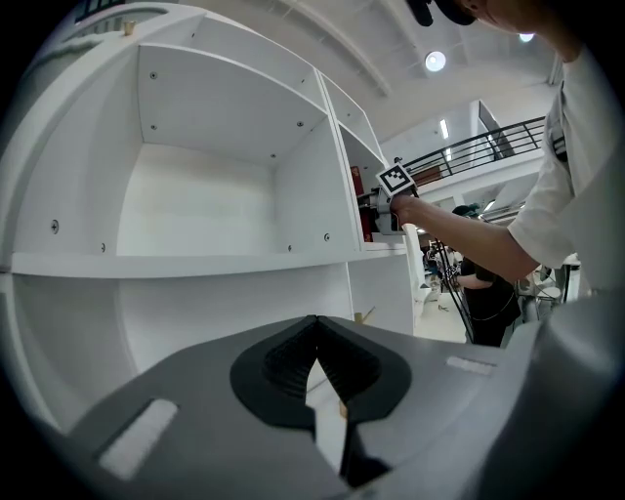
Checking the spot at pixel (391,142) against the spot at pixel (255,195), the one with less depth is the spot at pixel (255,195).
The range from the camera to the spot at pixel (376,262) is 502 mm.
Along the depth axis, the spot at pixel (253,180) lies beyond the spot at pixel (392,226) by 56 mm.
